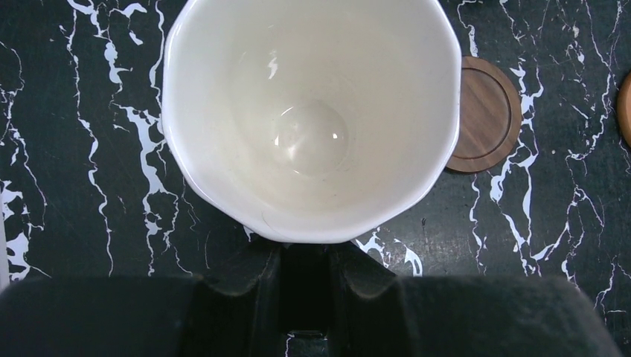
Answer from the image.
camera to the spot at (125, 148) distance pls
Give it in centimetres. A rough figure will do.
About 22 cm.
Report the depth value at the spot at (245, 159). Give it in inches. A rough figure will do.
I'd estimate 4 in.
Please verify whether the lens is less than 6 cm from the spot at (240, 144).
no
